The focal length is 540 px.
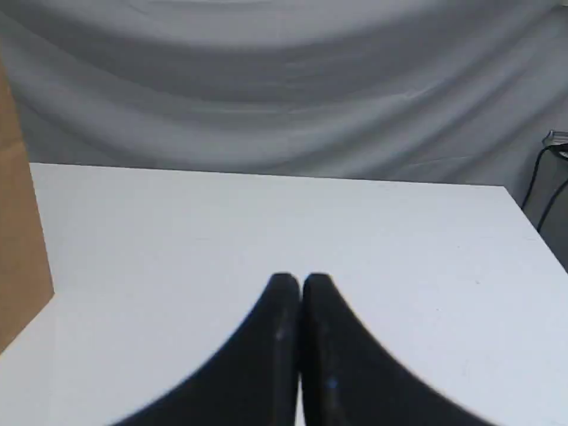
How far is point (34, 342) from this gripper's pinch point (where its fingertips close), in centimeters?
36.9

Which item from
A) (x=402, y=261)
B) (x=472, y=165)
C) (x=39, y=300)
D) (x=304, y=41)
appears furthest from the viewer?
(x=472, y=165)

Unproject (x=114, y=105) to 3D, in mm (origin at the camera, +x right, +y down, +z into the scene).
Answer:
(-399, -255, 1275)

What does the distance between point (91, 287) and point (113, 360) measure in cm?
9.8

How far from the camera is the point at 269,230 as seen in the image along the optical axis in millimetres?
585

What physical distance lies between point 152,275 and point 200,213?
0.408ft

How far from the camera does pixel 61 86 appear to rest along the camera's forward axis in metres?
1.267

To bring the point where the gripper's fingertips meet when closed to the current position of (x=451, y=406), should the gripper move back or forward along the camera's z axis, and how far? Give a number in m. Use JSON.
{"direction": "back", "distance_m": 0.055}

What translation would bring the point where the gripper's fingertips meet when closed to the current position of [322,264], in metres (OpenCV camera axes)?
(0.034, 0.027, 0.411)

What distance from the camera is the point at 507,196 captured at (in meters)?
0.684

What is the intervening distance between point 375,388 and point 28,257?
420mm

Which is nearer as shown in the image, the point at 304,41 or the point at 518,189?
the point at 304,41

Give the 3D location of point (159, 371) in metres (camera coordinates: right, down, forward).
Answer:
(-0.090, 0.115, 0.403)

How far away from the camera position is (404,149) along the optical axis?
4.246 feet

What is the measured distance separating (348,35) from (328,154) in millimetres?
303

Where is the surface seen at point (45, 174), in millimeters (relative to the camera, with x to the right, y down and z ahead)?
(-300, -49, 691)

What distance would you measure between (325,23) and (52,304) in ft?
2.840

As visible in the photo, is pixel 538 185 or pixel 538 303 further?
pixel 538 185

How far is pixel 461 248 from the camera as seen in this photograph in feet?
1.863

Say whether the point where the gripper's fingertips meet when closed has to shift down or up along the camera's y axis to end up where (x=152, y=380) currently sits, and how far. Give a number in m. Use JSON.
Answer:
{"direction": "down", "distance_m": 0.095}

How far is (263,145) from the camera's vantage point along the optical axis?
131.4 cm

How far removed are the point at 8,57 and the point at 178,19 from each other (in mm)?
420

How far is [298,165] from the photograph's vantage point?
4.416ft

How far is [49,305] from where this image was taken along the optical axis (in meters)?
0.466

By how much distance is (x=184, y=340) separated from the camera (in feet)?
1.419

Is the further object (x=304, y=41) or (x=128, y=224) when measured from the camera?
(x=304, y=41)

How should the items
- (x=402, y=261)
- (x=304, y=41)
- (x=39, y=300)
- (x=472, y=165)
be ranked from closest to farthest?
(x=39, y=300), (x=402, y=261), (x=304, y=41), (x=472, y=165)
